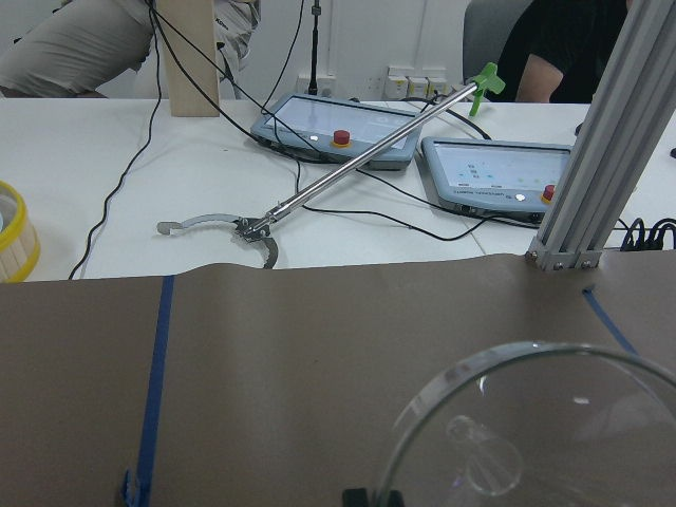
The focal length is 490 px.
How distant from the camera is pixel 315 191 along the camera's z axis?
2.479 feet

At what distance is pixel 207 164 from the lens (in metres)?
0.84

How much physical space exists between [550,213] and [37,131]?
2.835 ft

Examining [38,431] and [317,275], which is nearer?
[38,431]

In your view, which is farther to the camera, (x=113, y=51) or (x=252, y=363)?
(x=113, y=51)

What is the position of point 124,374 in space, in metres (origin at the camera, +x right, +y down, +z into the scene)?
(-0.156, 0.087, 0.358)

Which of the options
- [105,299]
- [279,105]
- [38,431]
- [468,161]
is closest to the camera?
[38,431]

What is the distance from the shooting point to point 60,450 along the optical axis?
12.20 inches

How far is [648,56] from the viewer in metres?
0.37

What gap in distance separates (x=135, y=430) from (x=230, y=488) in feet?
0.26

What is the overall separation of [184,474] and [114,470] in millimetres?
43

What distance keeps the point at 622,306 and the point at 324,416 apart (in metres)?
0.31

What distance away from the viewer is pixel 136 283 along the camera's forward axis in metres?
0.43

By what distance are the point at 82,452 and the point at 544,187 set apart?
76.3cm

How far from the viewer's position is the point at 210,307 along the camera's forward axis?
0.42 metres

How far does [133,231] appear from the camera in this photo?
67.8 centimetres

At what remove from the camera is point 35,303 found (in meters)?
0.41

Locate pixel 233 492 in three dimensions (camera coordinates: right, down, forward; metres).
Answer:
(-0.063, 0.144, 0.298)

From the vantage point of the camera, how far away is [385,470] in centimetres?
20.0

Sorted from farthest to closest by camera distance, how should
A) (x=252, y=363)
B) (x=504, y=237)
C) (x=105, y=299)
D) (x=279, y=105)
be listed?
(x=279, y=105) > (x=504, y=237) > (x=105, y=299) > (x=252, y=363)

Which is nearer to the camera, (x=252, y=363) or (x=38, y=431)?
(x=38, y=431)

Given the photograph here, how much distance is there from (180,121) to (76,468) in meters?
0.78

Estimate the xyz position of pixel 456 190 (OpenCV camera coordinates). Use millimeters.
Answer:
(191, -105, 790)
